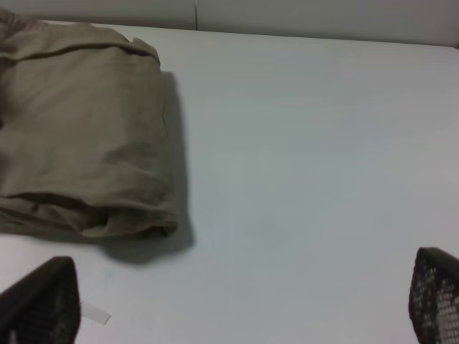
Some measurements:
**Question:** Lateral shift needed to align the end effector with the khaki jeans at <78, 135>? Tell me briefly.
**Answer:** From here, 0.136 m to the left.

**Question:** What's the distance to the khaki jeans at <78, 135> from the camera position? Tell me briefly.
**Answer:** About 0.384 m from the camera.

